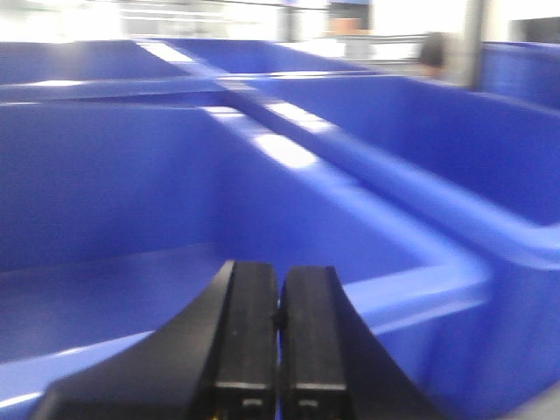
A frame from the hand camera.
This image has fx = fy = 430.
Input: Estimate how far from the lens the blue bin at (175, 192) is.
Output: Estimated at 47 centimetres.
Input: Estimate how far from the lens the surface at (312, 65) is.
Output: Estimated at 95 centimetres.
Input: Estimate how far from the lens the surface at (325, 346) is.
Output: Estimated at 8 centimetres.
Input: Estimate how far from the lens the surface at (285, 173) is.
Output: Estimated at 34 centimetres.
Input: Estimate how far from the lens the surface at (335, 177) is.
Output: Estimated at 34 centimetres.
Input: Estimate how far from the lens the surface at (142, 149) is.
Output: Estimated at 47 centimetres.
